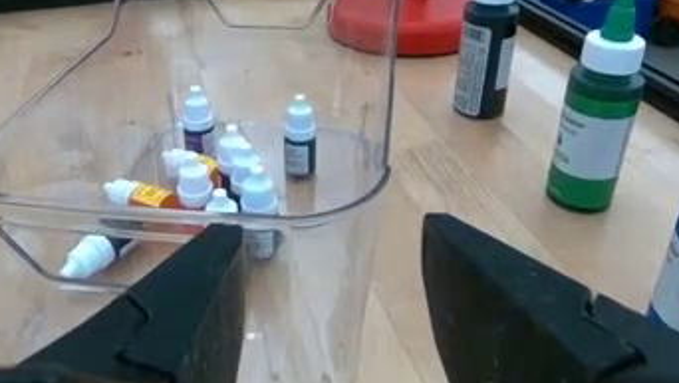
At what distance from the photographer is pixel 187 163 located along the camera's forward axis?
31.4 cm

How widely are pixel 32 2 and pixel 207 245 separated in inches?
25.90

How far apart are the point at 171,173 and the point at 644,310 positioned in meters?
0.244

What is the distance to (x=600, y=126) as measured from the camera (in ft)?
1.106

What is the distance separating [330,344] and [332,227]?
5.8 centimetres

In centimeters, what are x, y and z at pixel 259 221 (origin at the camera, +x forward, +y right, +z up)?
(18.2, -2.3, -0.8)

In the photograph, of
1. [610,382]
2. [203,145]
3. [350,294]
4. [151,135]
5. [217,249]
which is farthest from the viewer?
[151,135]

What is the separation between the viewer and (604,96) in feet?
1.079

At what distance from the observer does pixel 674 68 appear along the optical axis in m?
2.142

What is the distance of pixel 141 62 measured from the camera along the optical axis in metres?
0.403

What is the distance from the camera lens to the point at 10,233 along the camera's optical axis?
20.4cm

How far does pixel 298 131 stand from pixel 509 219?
0.408ft

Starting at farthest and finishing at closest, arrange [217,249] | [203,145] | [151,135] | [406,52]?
1. [406,52]
2. [151,135]
3. [203,145]
4. [217,249]

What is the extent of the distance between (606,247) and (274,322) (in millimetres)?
203

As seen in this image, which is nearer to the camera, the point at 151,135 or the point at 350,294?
the point at 350,294

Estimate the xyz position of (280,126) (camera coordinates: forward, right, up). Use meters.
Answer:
(0.438, -0.041, 0.045)

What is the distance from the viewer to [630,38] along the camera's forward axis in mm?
322

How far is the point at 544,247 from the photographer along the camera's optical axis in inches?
13.52

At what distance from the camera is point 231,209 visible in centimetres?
31.1

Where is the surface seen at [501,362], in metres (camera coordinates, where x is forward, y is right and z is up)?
(0.082, 0.019, -0.020)

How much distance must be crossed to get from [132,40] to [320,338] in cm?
25.3

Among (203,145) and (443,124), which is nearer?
(203,145)

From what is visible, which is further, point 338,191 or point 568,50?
point 568,50
